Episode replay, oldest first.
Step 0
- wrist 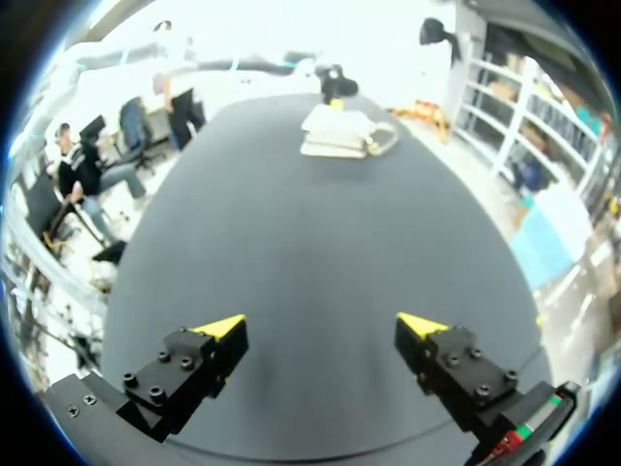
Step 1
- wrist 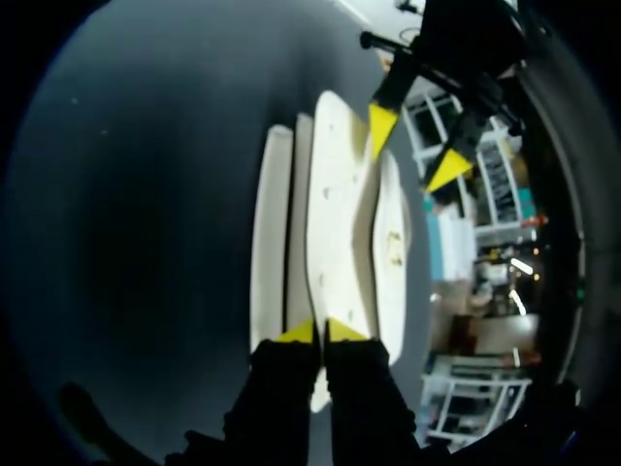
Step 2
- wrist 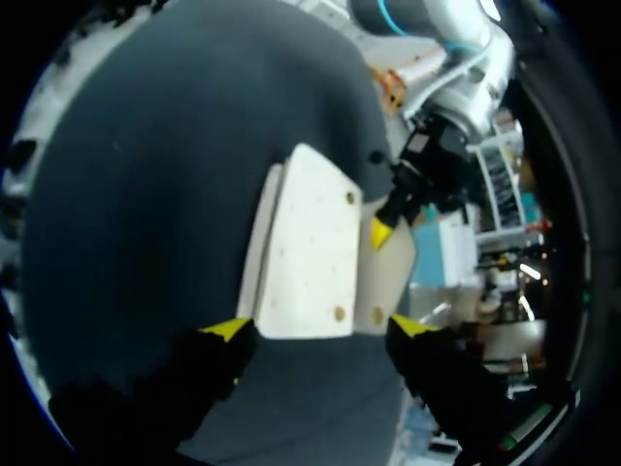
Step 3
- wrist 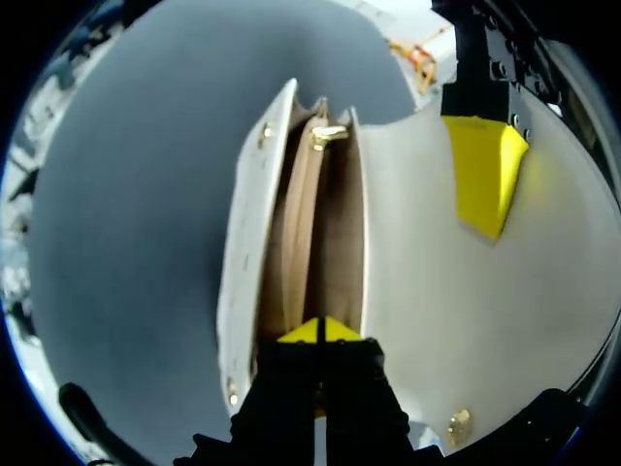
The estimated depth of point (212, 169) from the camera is 17.3 cm.
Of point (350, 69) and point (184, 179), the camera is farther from point (350, 69).
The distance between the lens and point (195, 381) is 14.1 cm.
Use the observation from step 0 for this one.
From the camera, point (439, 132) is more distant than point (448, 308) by 233.4 cm.
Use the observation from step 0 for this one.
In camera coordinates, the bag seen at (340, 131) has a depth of 35.7 cm.
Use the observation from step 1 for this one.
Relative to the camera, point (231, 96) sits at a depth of 12.8 cm.
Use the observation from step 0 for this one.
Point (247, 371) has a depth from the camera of 16.5 cm.
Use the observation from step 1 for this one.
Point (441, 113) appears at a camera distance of 273.3 cm.
